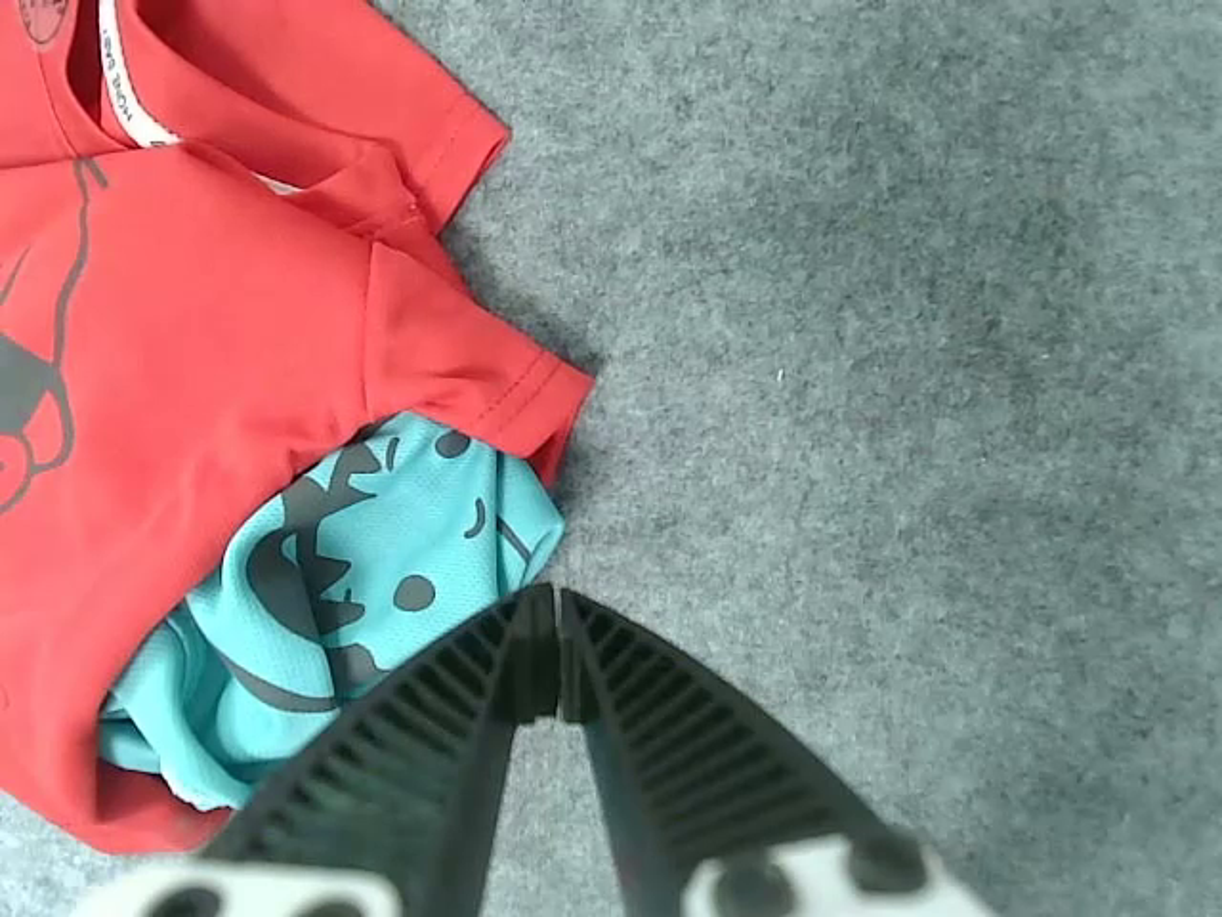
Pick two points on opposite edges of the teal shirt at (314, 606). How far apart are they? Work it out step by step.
True span ≈ 12.4 cm
Edges: (114, 763), (508, 455)
Apparent span = sqrt((508 - 114)^2 + (763 - 455)^2) = 500 px
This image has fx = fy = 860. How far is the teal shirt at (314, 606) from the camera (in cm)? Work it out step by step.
Depth = focal length * true span / apparent span = 860 * 12.4 / 500 = 21.3 cm
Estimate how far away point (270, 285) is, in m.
0.211
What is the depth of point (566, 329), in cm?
24.9
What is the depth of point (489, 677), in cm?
10.8
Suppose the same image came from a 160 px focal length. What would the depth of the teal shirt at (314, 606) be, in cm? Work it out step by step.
Depth = focal length * true span / apparent span = 160 * 12.4 / 500 = 4.0 cm
